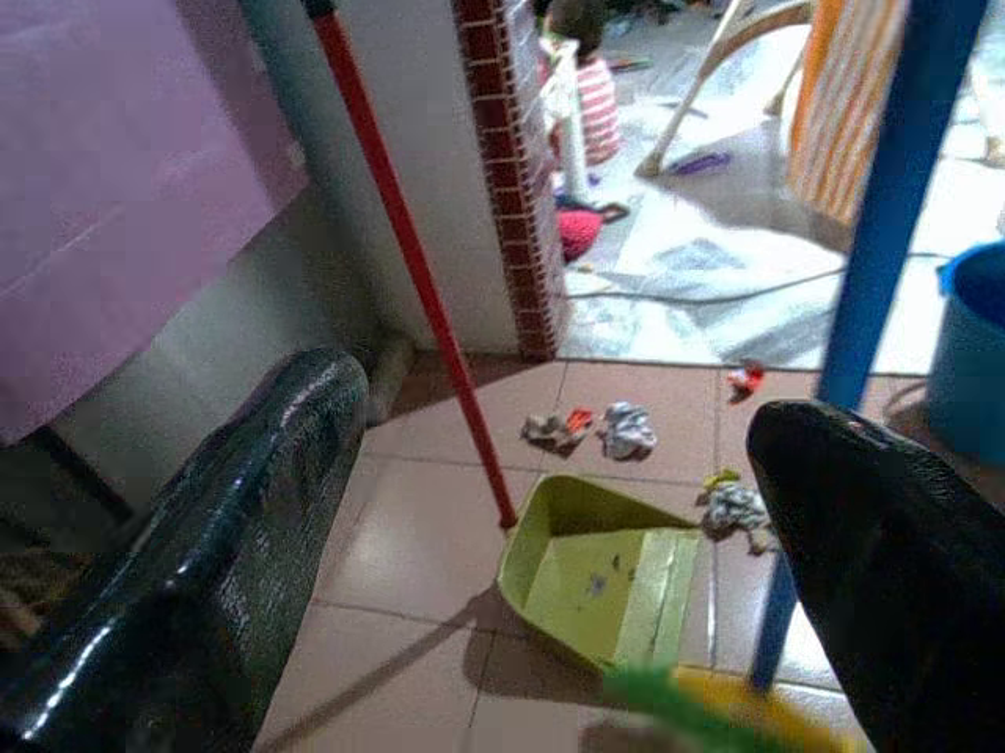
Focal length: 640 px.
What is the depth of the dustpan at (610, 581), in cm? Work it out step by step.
True span ≈ 26.2 cm
Edges: (508, 544), (684, 608)
Apparent span = √((684 − 508)² + (608 − 544)²) = 187 px
Distance from the camera = focal length × true span / apparent span = 640 × 26.2 / 187 = 89.7 cm
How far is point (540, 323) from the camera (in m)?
1.27
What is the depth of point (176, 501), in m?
0.06
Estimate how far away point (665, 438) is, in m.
1.12
